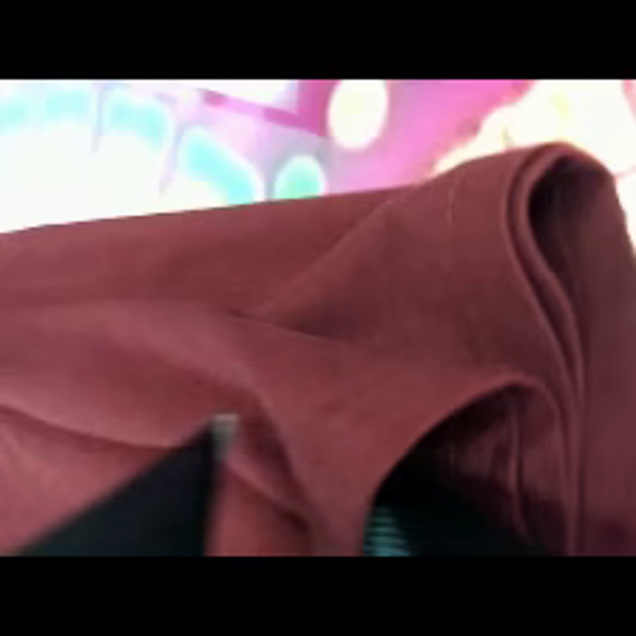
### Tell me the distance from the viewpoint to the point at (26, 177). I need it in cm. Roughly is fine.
36 centimeters

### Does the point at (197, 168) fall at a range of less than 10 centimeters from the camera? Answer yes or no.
no

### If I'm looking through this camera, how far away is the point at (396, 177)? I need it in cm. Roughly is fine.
20 centimeters

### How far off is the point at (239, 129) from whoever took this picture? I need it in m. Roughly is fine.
0.25 meters

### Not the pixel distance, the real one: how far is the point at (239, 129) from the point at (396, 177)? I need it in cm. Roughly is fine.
8 centimeters

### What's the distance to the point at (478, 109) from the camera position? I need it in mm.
185 millimeters

